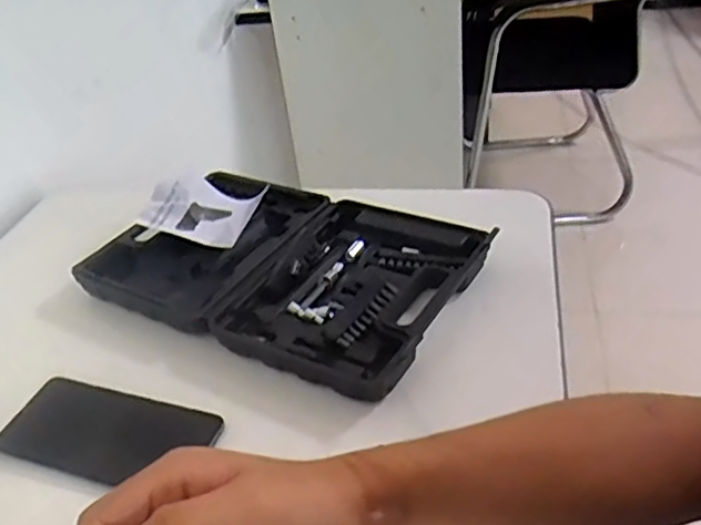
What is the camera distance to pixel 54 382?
538 millimetres

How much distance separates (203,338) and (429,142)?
99.0 centimetres

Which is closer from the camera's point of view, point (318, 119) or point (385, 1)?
point (385, 1)

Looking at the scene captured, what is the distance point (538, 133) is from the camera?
226.5 centimetres

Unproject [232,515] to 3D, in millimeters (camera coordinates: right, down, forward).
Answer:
(-50, 106, 281)

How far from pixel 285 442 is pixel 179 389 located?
104 mm

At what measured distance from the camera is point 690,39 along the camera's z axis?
2115 millimetres

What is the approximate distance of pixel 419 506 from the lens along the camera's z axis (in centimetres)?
34.9

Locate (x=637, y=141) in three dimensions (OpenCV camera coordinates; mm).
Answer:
(757, -320, 1792)

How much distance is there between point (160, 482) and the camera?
30.5 cm

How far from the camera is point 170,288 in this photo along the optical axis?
639mm

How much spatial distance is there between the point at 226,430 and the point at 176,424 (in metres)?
0.037

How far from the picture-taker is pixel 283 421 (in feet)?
1.638

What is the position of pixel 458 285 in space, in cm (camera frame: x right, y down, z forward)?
(9.3, 2.0, 58.3)

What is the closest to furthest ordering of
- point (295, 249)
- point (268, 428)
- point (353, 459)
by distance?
point (353, 459) → point (268, 428) → point (295, 249)

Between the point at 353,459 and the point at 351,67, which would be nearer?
the point at 353,459

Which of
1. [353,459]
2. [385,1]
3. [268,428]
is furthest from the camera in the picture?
[385,1]

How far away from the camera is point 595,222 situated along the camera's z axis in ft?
6.326

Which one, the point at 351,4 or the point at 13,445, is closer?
the point at 13,445

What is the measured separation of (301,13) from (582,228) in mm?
1052

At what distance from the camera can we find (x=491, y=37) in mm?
1626

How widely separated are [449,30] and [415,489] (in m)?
1.113

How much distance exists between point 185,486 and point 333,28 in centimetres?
118.4
